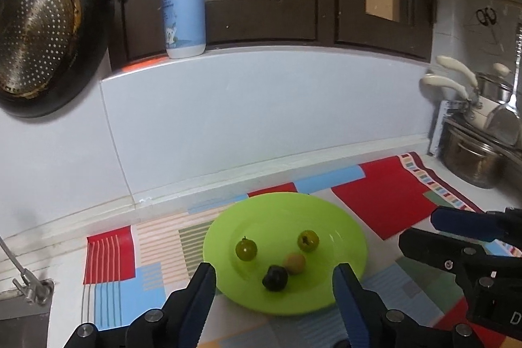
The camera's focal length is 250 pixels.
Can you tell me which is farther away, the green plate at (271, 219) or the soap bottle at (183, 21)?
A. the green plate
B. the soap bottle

A.

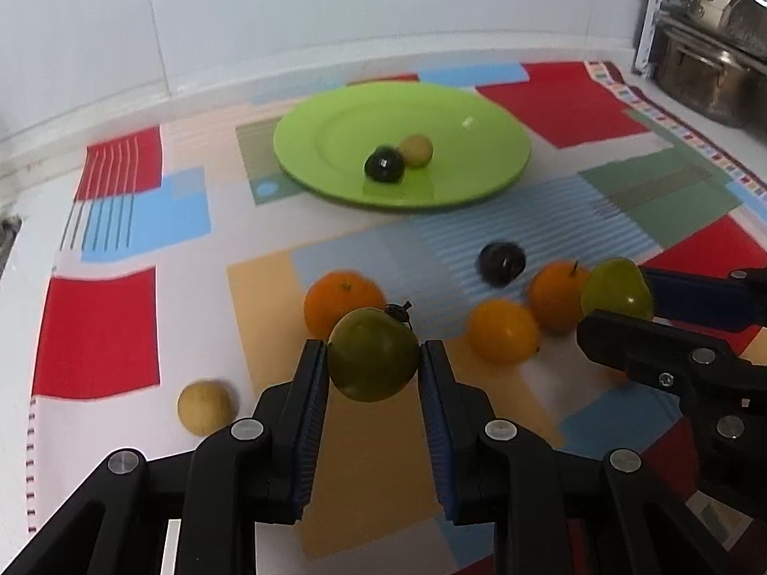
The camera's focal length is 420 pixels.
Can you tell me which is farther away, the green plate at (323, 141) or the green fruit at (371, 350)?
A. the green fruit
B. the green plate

B.

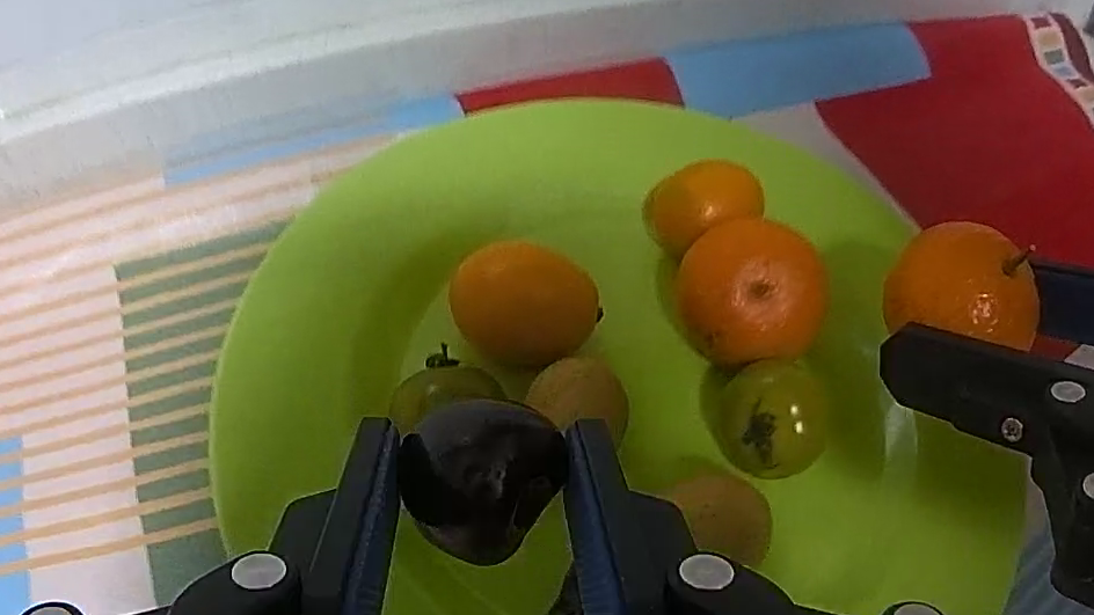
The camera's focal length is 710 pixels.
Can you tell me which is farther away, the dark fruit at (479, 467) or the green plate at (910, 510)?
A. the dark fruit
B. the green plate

B.

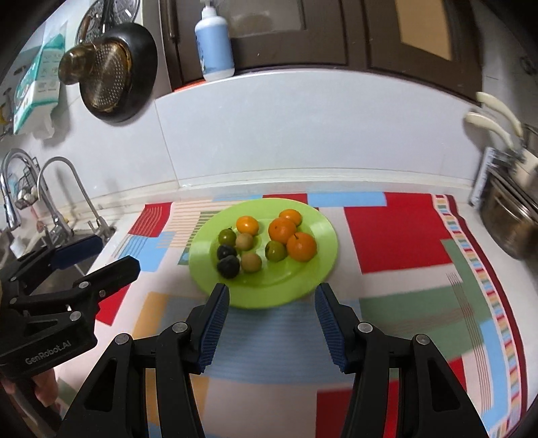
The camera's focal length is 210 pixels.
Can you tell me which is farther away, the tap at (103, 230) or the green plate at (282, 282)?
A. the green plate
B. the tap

B.

